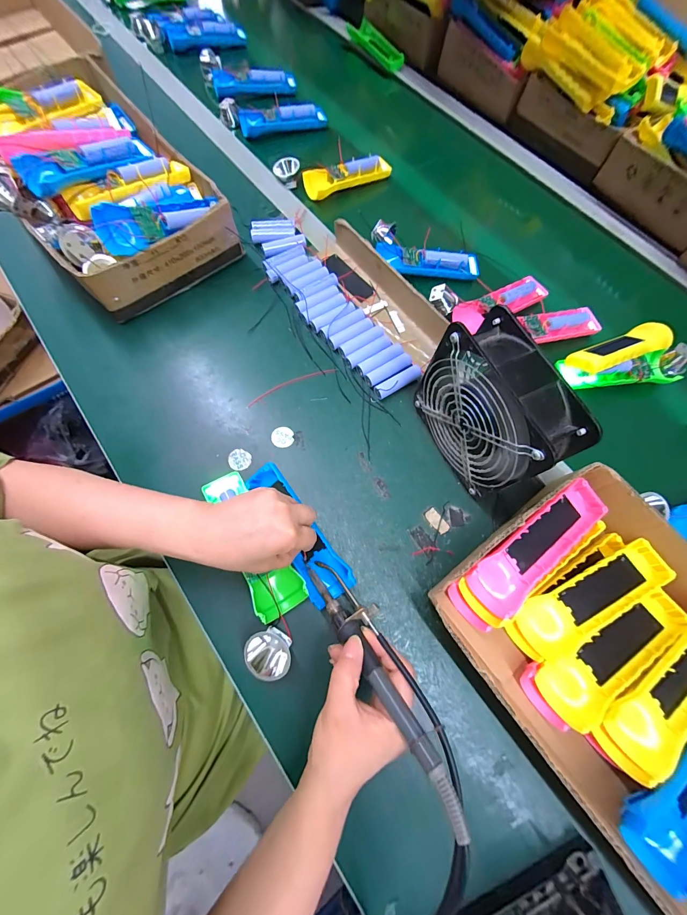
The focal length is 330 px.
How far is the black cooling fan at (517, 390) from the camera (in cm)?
33.8
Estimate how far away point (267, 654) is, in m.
0.292
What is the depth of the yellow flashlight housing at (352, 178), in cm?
57.0
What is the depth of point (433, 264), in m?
0.487
